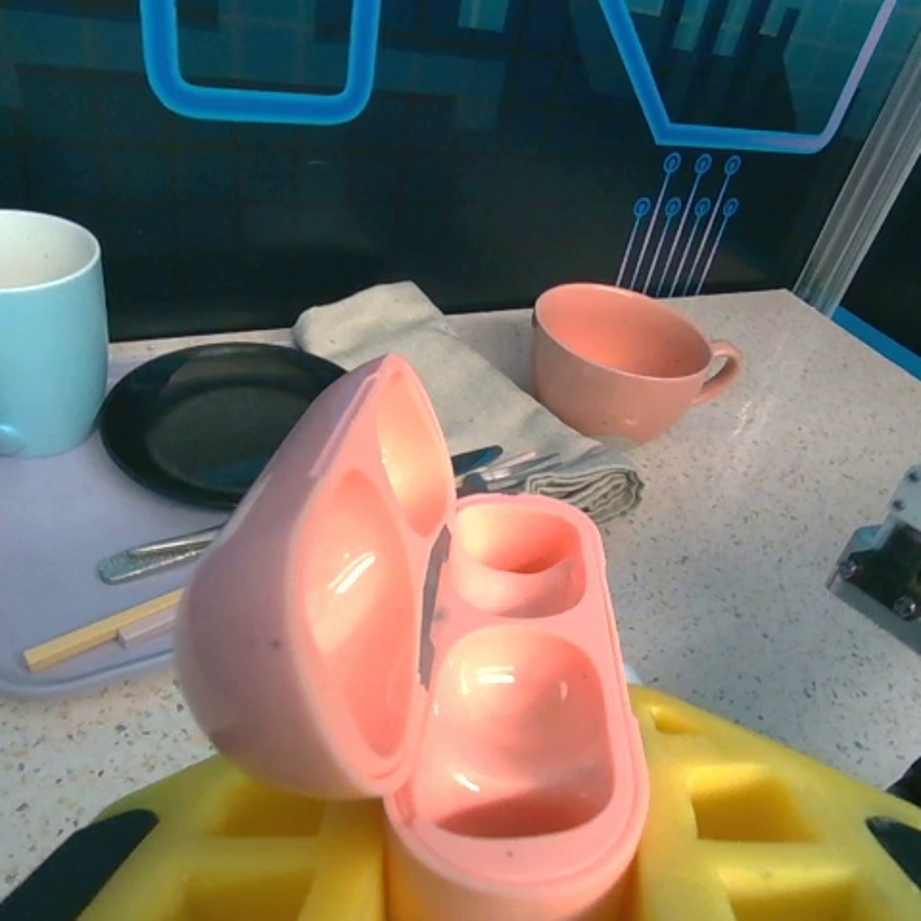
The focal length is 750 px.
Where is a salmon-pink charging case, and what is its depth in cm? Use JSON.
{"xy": [405, 643], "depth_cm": 7.0}
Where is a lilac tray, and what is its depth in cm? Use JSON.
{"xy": [33, 522], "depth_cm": 35.3}
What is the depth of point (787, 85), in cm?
63.6
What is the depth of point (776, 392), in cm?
61.6
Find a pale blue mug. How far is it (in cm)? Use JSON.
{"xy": [4, 306], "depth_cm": 31.8}
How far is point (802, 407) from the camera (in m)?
0.604
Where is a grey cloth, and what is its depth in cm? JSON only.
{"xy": [482, 407], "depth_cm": 46.7}
